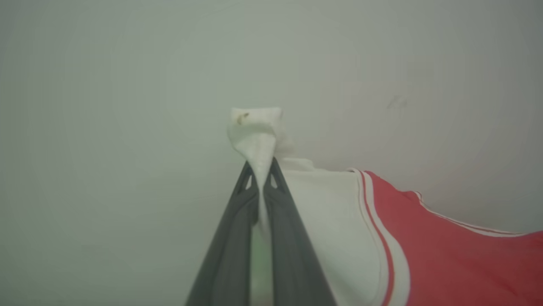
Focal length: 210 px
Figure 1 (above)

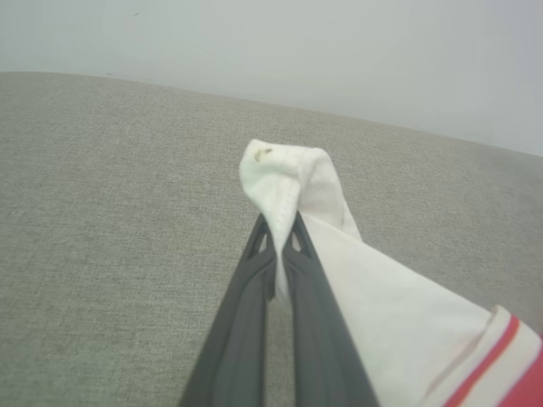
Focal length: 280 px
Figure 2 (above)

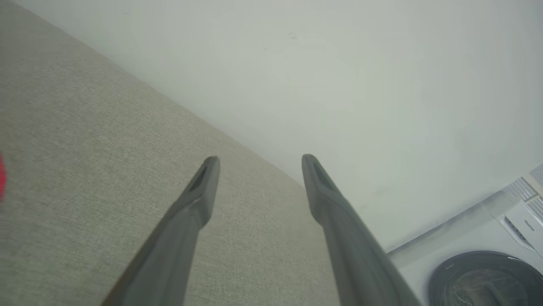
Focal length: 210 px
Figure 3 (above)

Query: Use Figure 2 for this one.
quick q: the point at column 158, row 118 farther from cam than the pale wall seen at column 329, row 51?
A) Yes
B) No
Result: B)
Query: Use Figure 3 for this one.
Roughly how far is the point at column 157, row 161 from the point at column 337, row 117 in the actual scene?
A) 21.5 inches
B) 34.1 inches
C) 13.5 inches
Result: A)
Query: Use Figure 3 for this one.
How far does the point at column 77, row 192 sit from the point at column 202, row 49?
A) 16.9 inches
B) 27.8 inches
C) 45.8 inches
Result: A)
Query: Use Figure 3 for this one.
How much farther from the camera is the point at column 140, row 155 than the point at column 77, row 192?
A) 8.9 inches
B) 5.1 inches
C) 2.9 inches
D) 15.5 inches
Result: C)
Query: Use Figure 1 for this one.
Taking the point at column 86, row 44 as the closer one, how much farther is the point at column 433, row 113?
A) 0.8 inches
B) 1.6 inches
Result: B)
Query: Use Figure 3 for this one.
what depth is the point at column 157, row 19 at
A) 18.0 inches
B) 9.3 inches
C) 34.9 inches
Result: A)
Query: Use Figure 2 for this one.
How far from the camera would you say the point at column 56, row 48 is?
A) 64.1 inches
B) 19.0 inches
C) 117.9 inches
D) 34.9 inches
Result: B)
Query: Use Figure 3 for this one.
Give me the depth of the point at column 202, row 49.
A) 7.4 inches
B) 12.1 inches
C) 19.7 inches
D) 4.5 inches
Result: C)
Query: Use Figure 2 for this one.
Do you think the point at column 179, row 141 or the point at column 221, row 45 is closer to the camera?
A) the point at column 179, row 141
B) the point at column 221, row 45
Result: A)
